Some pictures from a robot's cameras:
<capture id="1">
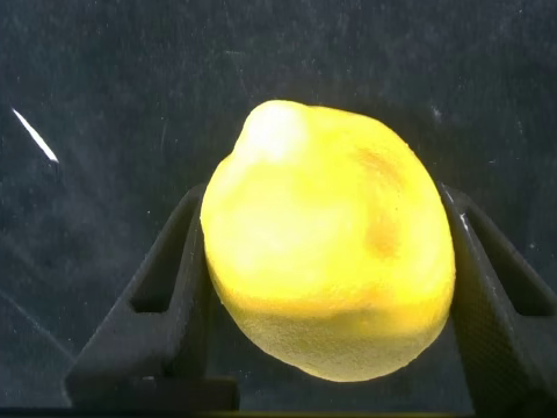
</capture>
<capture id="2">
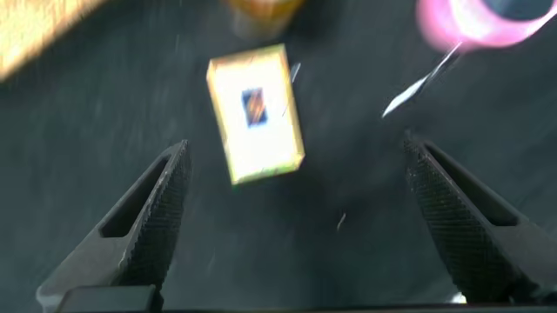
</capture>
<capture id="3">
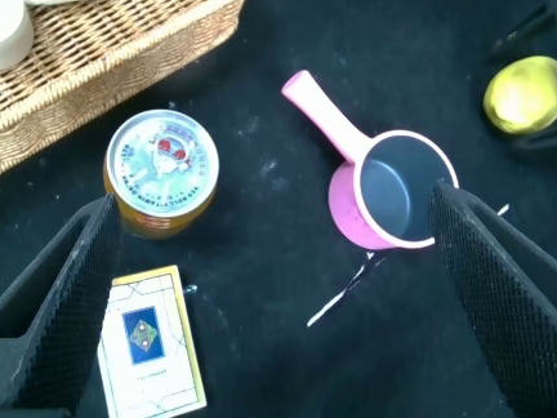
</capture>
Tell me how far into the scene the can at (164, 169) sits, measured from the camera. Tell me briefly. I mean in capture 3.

Approximately 22.0 cm.

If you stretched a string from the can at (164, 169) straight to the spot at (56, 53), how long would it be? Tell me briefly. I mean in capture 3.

Estimated: 14.8 cm.

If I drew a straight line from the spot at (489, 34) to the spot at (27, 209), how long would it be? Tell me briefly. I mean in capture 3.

45.4 cm

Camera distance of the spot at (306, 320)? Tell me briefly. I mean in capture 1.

Maybe 8.3 cm.

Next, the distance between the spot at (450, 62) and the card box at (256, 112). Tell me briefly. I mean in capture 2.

roughly 18.4 cm

